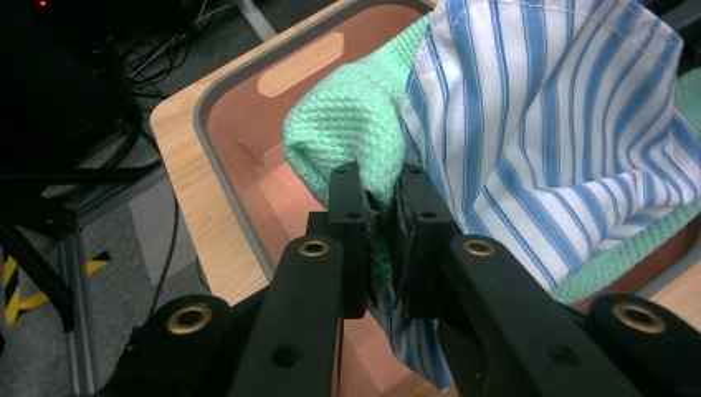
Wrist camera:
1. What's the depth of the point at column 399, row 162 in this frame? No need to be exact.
About 10 centimeters
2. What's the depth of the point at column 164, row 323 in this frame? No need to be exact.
About 6 centimeters
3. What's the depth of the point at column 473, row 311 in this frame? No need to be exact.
About 6 centimeters
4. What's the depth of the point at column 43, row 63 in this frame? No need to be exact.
About 109 centimeters
